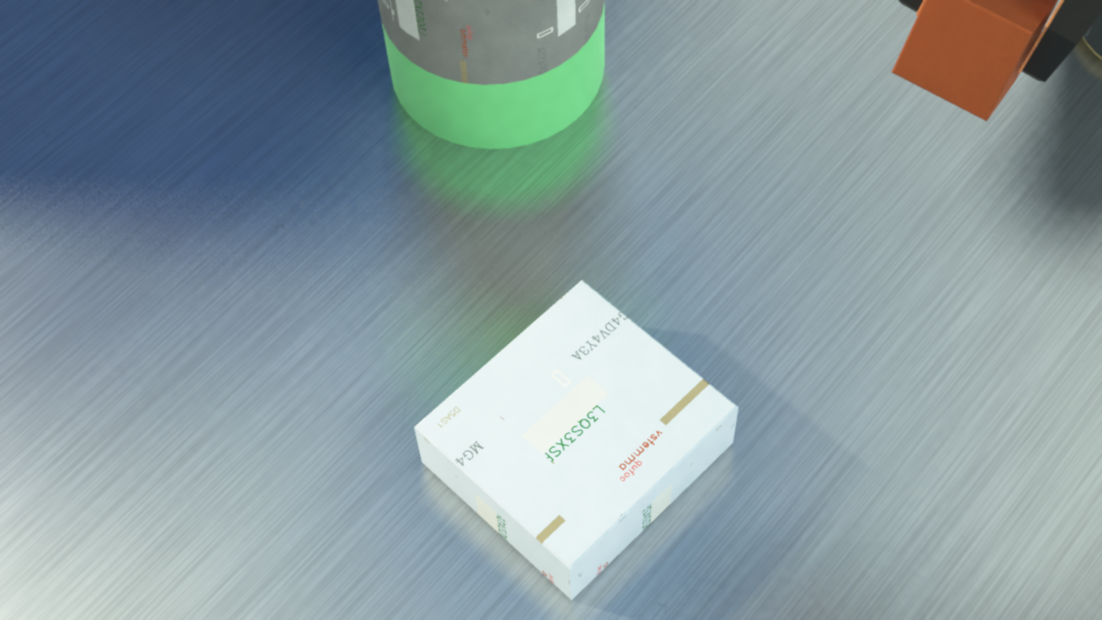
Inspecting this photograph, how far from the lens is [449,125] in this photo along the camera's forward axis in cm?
62.6

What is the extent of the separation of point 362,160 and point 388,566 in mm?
173

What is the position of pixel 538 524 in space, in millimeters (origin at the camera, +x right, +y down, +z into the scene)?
(-4, 70, 518)

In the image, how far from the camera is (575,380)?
545mm

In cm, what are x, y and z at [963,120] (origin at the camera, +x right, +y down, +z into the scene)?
(16.4, -7.5, 63.4)

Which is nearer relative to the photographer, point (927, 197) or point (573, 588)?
point (573, 588)

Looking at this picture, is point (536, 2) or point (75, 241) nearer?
point (536, 2)

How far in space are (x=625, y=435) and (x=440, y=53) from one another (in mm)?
162

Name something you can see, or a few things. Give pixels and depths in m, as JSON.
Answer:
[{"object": "box", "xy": [576, 437], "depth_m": 0.534}]

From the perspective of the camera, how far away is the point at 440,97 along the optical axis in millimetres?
613

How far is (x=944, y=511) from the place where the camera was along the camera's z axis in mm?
547

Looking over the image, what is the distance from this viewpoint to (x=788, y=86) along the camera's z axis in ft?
2.116

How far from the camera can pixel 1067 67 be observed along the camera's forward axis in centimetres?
64.6

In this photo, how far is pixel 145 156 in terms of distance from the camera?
635mm

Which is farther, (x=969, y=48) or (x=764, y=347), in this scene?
(x=764, y=347)

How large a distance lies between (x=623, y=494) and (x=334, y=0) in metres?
0.272

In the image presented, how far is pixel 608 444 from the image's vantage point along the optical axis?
532mm

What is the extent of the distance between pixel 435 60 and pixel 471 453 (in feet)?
0.509
